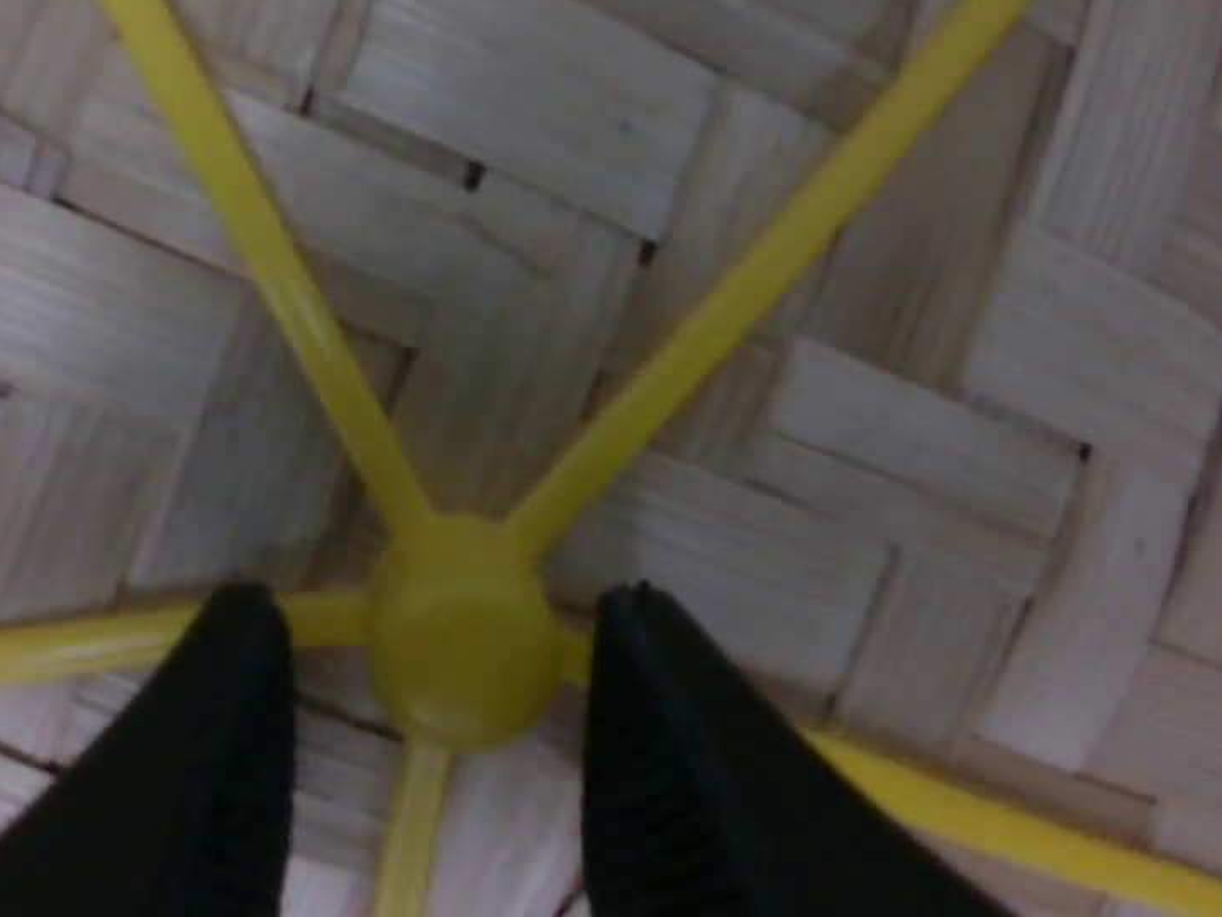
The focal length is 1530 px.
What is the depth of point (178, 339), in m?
0.12
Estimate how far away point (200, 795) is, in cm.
8.5
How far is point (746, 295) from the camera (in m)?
0.12
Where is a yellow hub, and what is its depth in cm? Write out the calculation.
Pixel: (465, 634)
Edge pixels: (463, 516), (463, 750)
Span in pixels = 750 − 516 = 234 px
Actual span ≈ 1.7 cm
Distance = focal length × actual span ÷ span in pixels = 1530 × 1.7 ÷ 234 = 11.1 cm
